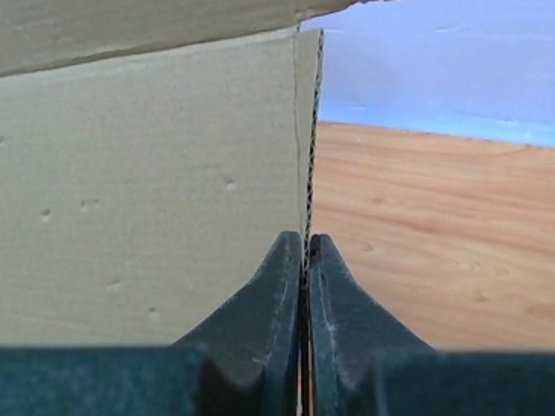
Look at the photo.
(1) Which one is farther, camera-wise: the spot at pixel 176,324 or the spot at pixel 253,325?
(1) the spot at pixel 253,325
(2) the spot at pixel 176,324
Solution: (2)
(2) Of the two, the spot at pixel 192,147 and the spot at pixel 18,291, which is closest to the camera?
(1) the spot at pixel 192,147
(2) the spot at pixel 18,291
Solution: (1)
(3) the spot at pixel 218,174 or the spot at pixel 525,235 nearer to camera
(1) the spot at pixel 525,235
(2) the spot at pixel 218,174
Solution: (2)
(4) How far is the spot at pixel 18,291 away from the spot at pixel 218,174?
(1) 22.4 centimetres
(2) 10.5 centimetres
(3) 4.9 centimetres
Solution: (2)
(5) the depth at the spot at pixel 106,194?
(1) 20.6 centimetres
(2) 44.0 centimetres
Solution: (1)
